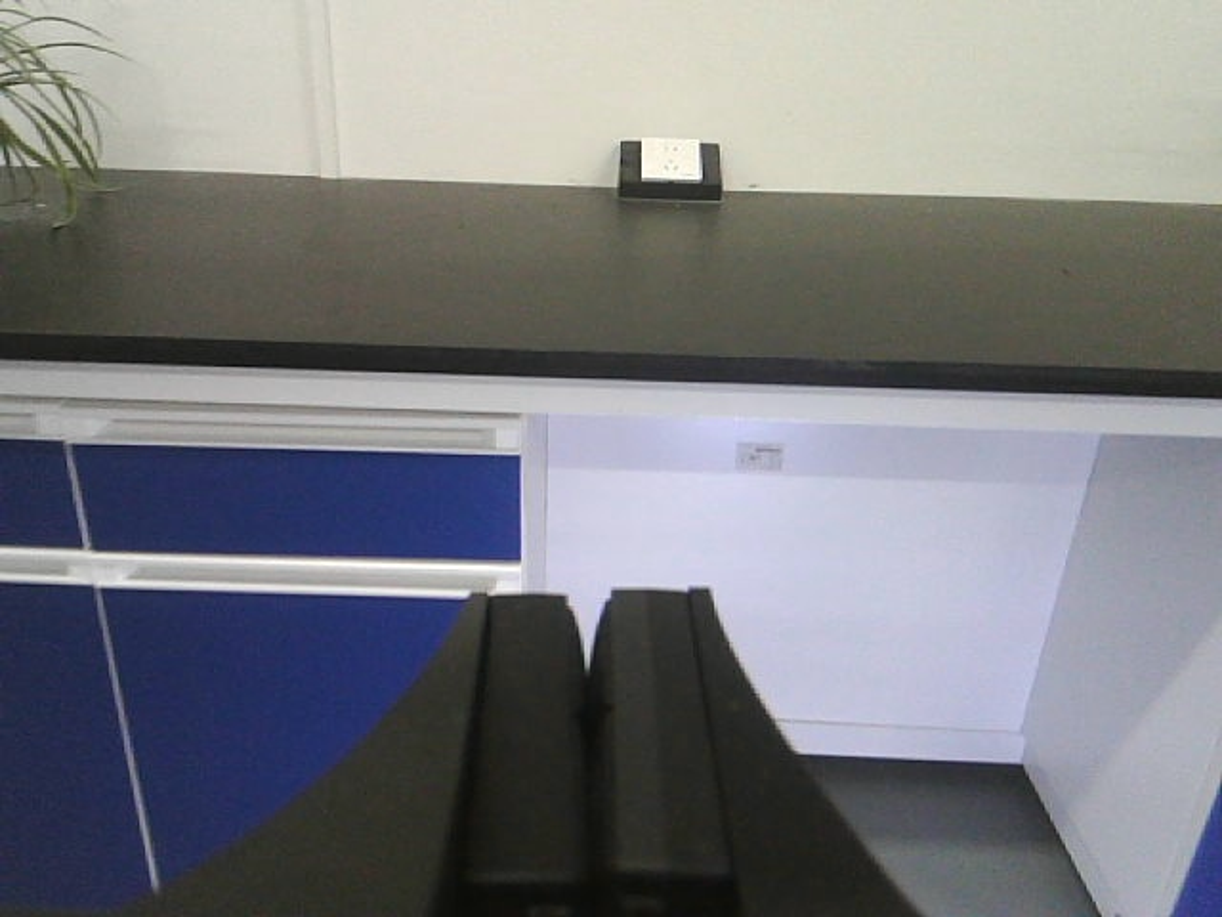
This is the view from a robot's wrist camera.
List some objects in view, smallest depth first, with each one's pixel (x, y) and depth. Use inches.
- blue cabinet: [151, 499], 33.4 in
- blue cabinet: [37, 509], 33.6 in
- blue cabinet: [235, 703], 36.6 in
- blue cabinet: [69, 833], 39.5 in
- black power outlet box: [631, 184], 52.2 in
- white wall outlet: [663, 159], 53.1 in

